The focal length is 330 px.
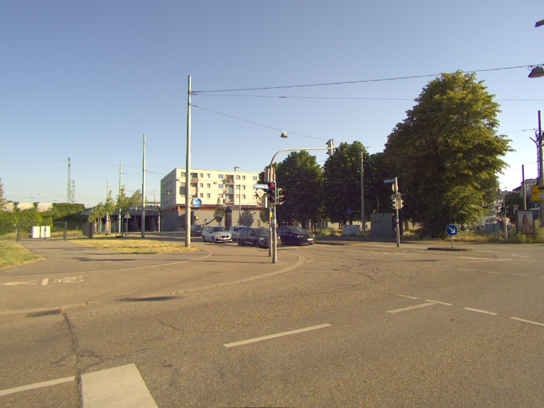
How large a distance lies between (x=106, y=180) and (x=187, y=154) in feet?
175

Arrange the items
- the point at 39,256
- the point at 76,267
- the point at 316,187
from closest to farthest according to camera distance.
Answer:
the point at 76,267 → the point at 39,256 → the point at 316,187

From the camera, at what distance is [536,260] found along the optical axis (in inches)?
456

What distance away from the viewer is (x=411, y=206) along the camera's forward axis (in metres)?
38.0

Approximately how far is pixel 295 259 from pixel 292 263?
139cm

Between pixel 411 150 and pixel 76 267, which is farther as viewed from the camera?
pixel 411 150

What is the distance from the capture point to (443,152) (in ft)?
103

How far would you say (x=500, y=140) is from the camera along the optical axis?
32909 millimetres

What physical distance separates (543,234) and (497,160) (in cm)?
702

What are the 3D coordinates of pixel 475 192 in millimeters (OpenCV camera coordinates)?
(18988, -982, 31964)

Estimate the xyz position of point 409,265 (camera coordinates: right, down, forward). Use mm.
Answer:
(4590, 1962, 11326)

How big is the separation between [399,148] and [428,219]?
7.58 m

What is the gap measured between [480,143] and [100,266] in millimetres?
32319

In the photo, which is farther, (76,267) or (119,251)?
(119,251)

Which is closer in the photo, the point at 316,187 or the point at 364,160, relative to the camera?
the point at 364,160

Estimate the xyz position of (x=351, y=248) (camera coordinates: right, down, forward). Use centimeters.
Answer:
(425, 233, 1823)

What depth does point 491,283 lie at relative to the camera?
781cm

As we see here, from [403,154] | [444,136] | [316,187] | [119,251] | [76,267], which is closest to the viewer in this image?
[76,267]

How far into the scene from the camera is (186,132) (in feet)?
69.0

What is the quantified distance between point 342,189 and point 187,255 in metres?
37.9

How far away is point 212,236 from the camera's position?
1211 inches

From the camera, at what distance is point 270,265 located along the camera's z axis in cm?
1215

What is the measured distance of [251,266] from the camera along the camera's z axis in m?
12.1
